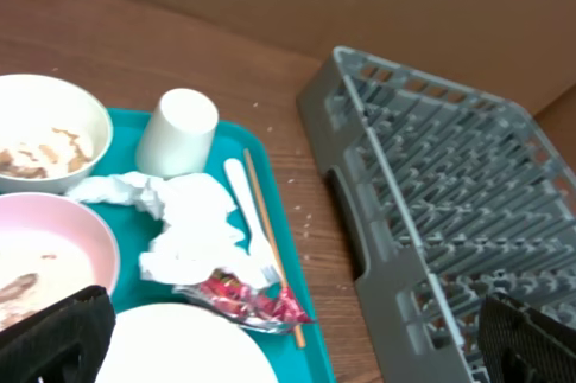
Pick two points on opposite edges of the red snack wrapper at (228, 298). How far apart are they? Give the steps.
True size ≈ 12.4 cm
Endpoints: (175, 285), (311, 319)
Size in pixels = √((311 - 175)² + (319 - 285)²) = 140 px
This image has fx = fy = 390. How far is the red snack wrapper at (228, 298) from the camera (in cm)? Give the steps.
Distance = focal length · true size / size in pixels = 390 · 12.4 / 140 = 34.5 cm
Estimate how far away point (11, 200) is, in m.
0.285
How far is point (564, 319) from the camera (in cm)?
57.3
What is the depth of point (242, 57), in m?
0.618
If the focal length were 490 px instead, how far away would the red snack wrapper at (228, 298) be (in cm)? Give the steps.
Distance = focal length · true size / size in pixels = 490 · 12.4 / 140 = 43.4 cm
